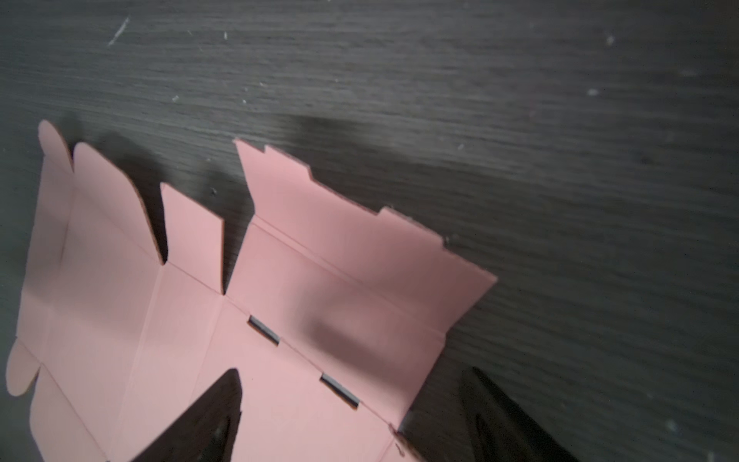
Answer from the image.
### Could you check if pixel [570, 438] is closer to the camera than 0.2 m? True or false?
True.

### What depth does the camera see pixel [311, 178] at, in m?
0.098 m.

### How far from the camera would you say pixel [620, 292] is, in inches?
3.2 in.

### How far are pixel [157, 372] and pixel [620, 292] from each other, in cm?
21.6 cm.

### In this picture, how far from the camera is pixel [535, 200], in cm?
8.7 cm.

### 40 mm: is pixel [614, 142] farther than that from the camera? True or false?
True.

